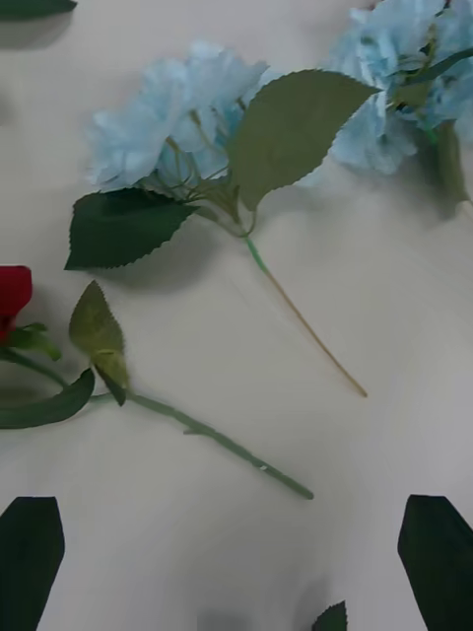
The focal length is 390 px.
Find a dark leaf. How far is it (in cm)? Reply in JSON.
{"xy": [117, 229], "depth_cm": 24.5}
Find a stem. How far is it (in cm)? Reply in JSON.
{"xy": [192, 426], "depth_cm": 27.4}
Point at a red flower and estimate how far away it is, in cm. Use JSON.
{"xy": [15, 286], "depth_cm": 20.5}
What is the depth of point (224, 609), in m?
0.265
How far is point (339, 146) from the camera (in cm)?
35.3
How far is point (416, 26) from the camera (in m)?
0.307
